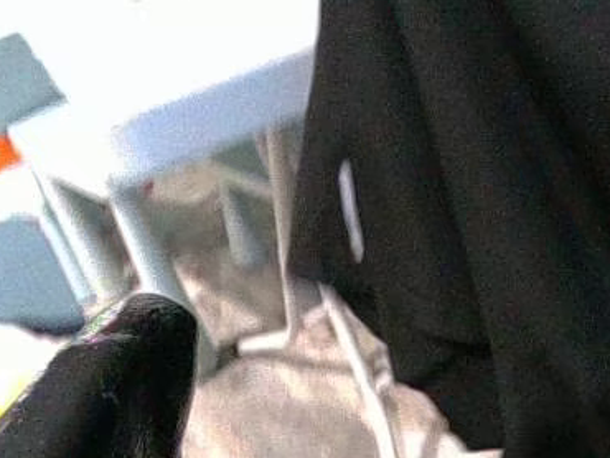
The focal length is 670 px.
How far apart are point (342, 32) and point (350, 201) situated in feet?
0.301

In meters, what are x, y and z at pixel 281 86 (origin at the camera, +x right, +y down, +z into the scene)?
(-0.015, -0.095, 0.460)

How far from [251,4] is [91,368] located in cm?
57.5

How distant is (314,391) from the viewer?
48.28 inches

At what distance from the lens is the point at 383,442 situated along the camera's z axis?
3.194 ft

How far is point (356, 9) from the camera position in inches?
11.64

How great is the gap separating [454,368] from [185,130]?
0.229 m

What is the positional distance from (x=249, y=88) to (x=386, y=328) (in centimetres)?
18.7

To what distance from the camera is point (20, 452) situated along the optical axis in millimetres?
62

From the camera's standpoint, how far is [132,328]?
3.28 inches

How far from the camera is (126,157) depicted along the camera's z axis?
43.9 centimetres

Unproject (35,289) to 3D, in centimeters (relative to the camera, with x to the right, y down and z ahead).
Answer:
(-25.7, 5.9, 65.9)

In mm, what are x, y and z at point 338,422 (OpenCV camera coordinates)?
(59, 340, 1145)

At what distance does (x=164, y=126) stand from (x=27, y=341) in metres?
0.188

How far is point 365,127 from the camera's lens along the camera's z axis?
0.318 m

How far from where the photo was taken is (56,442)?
0.206ft

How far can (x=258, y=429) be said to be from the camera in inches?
46.75
